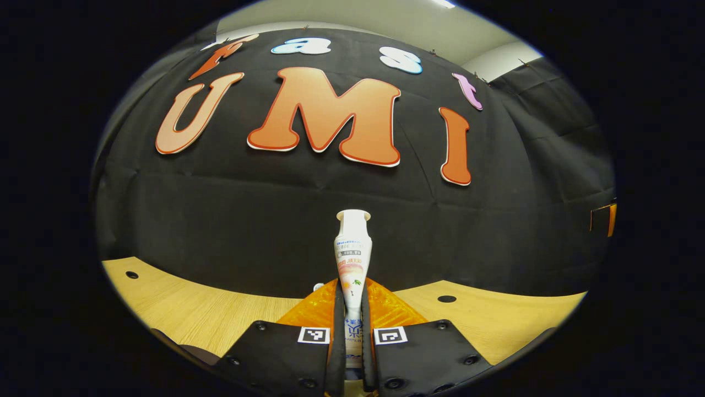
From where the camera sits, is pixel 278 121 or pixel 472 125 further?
pixel 472 125

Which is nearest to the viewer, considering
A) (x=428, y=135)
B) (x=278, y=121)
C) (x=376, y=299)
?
(x=376, y=299)

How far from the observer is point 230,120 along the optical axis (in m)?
0.326

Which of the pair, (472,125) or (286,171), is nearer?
(286,171)

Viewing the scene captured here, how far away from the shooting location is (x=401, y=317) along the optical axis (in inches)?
2.79

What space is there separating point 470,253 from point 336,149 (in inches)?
26.49

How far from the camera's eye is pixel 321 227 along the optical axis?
1.319ft

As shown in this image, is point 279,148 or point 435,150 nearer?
point 279,148

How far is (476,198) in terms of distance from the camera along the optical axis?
0.567 meters

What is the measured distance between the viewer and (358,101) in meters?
0.421

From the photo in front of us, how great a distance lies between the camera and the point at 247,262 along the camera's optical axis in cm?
34.1

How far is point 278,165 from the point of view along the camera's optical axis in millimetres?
372

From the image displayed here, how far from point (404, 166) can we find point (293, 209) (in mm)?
322

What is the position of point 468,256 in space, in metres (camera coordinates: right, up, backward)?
(0.478, -0.258, -0.565)

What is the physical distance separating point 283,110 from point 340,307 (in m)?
0.468

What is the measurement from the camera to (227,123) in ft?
1.064

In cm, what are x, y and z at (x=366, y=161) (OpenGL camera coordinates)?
(3.6, 11.2, -43.0)

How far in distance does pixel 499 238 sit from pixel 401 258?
574mm

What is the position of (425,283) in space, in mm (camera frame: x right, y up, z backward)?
(257, -330, -512)

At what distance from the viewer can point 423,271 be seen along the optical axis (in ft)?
1.644

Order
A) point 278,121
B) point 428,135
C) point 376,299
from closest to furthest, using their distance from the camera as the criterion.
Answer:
point 376,299, point 278,121, point 428,135

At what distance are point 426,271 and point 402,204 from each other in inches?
11.15

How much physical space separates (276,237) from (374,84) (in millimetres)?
581
